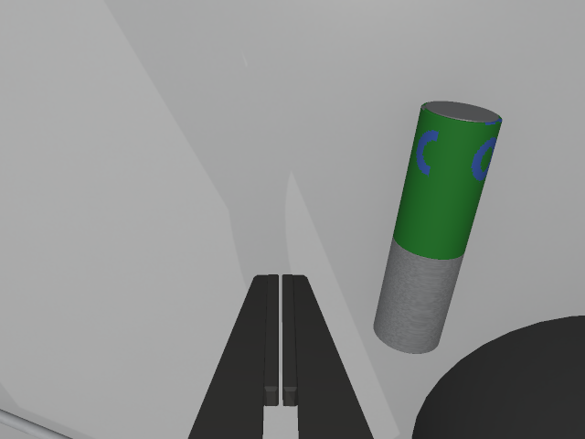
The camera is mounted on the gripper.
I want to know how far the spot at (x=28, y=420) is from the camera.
5.9 inches

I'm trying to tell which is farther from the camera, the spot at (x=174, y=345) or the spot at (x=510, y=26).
the spot at (x=174, y=345)

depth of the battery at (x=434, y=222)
4.2 inches

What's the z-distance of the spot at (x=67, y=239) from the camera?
5.0 inches

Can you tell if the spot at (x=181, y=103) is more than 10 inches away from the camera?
no

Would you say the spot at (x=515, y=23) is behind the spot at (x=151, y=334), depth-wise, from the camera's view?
no

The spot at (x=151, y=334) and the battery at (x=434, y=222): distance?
2.9 inches

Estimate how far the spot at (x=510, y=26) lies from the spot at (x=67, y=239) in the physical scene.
4.0 inches

